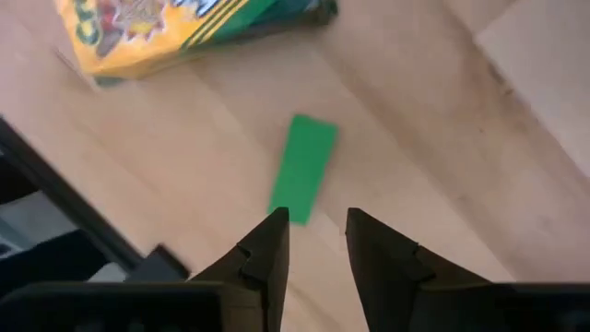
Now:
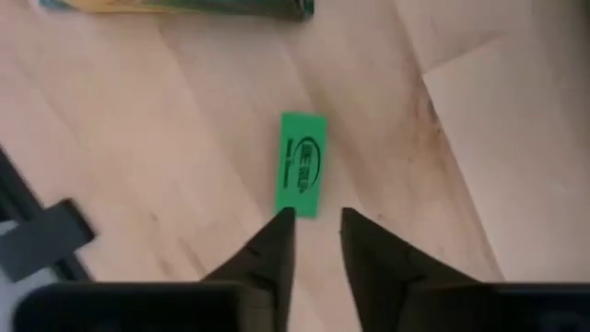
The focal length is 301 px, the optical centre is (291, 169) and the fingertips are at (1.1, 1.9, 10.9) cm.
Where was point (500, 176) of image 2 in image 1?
out of view
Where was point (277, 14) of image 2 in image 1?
[301, 24]
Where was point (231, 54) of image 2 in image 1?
[267, 75]
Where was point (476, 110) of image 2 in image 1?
[551, 56]
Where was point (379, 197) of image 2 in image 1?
[454, 178]
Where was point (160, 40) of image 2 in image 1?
[200, 82]
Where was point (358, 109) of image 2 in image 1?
[408, 93]
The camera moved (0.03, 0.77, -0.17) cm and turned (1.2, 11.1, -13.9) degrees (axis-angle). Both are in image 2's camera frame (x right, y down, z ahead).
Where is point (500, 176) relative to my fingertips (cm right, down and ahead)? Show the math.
In image 1: out of view, so can't triangulate
Depth ~ 13.3 cm
Right of the camera = (x - centre x) * depth / focal length = (500 - 291) * 13.3 / 301 = 9.2 cm
Down from the camera = (y - centre y) * depth / focal length = (176 - 169) * 13.3 / 301 = 0.3 cm
From the fingertips = (right, down, depth) - fingertips = (9.2, 0.3, 13.3) - (1.1, 1.9, 10.9) = (8.1, -1.6, 2.4) cm
Between the fingers? no
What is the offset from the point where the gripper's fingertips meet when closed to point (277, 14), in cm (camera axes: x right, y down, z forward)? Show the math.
In image 1: (301, 24)
Lens distortion: small
Corrected for the turn = (301, 24) rotated by (-1.2, -11.1, 13.9) degrees = (277, 31)
Disparity in y = 31 - 14 = 17 px
Pixels from centre = 31 - 169 = -138 px
Depth = (focal length * move down - pixels from centre * move ahead) / disparity = (301 * 0.77 - (-138) * (-0.17)) / 17 = (231.77 - 23.46) / 17 = 208.31 / 17 = 12.3 cm
Right of the camera = (x - centre x) * depth / focal length = (277 - 291) * 12.3 / 301 = -0.6 cm
Down from the camera = (y - centre y) * depth / focal length = (14 - 169) * 12.3 / 301 = -6.3 cm
From the fingertips = (right, down, depth) - fingertips = (-0.6, -6.3, 12.3) - (1.1, 1.9, 10.9) = (-1.7, -8.2, 1.4) cm
Between the fingers? no
